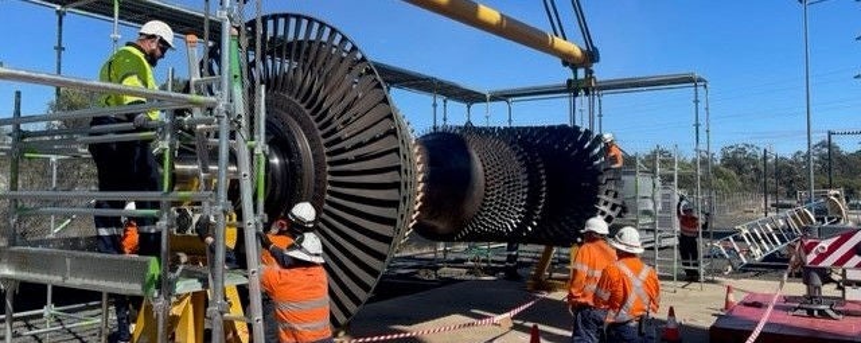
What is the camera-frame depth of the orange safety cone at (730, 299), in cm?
1016.4
